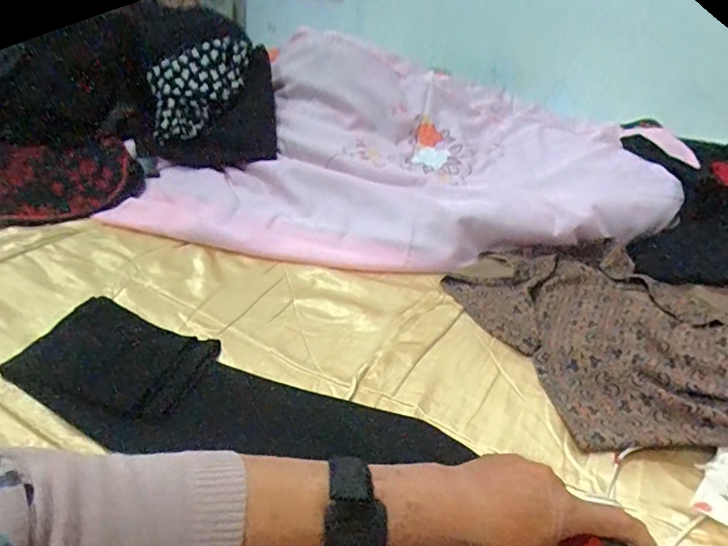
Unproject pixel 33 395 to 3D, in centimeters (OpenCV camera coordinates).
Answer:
(-34.2, 12.7, 51.2)

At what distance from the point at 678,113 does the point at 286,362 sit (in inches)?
67.18

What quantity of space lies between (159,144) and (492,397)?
88.7 centimetres

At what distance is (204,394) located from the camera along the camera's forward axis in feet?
1.83

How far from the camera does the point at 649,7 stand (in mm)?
1632

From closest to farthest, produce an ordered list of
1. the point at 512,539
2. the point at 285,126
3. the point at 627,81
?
the point at 512,539, the point at 285,126, the point at 627,81

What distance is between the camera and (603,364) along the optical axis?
1.926 feet

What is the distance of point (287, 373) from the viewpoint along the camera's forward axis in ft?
1.85

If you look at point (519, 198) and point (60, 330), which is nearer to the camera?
point (60, 330)

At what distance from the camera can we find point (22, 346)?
0.56m

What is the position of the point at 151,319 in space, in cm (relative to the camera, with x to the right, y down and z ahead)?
(-26.3, 5.8, 61.3)

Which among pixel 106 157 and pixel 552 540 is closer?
pixel 552 540

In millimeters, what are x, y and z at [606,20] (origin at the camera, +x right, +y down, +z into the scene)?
(825, -857, 1681)

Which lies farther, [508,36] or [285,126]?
[508,36]

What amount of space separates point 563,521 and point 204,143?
110.3cm

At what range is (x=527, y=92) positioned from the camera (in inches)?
70.19

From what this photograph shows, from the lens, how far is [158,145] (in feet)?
3.52

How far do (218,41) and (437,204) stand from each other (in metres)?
0.65

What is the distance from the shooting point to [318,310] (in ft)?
2.27

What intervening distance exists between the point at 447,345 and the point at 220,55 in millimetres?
864

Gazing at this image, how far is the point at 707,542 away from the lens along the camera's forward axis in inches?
17.12

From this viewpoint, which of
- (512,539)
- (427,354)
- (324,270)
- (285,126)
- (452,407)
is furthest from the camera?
(285,126)

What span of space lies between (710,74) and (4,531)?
204.4 cm
